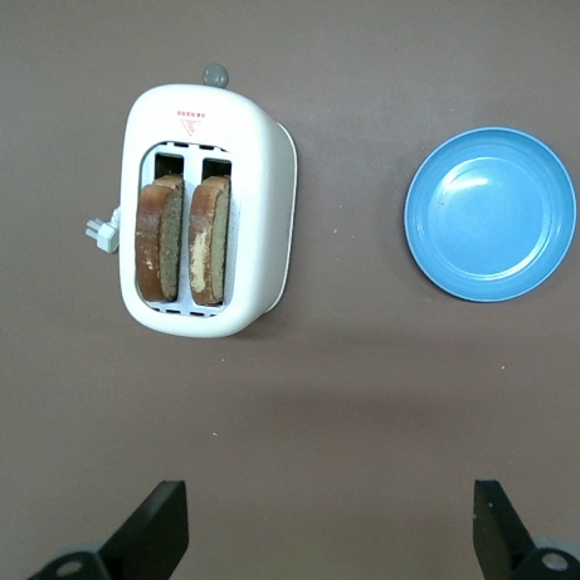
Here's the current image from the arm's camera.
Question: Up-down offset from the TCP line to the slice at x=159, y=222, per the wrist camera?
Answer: Up: 109 mm.

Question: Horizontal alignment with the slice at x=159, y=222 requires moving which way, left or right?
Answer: Left.

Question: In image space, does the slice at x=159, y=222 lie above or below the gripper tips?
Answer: Above.

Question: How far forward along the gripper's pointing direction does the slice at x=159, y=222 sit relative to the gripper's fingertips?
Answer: ~226 mm.

